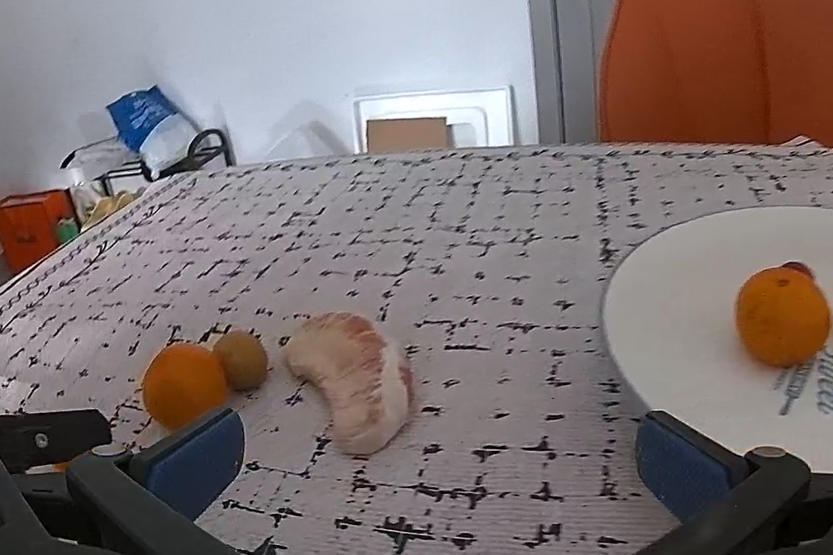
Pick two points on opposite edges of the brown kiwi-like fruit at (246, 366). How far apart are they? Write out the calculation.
Actual span ≈ 2.8 cm
Edges: (229, 332), (258, 388)
Span in the image = √((258 − 229)² + (388 − 332)²) = 63 px
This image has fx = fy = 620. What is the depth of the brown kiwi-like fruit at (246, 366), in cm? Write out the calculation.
Distance = focal length × actual span / span in the image = 620 × 2.8 / 63 = 27.6 cm
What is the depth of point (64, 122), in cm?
205.0
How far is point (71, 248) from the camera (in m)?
0.46
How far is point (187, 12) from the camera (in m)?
1.77
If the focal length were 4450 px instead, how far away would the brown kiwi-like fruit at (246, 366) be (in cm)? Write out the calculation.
Distance = focal length × actual span / span in the image = 4450 × 2.8 / 63 = 197.8 cm
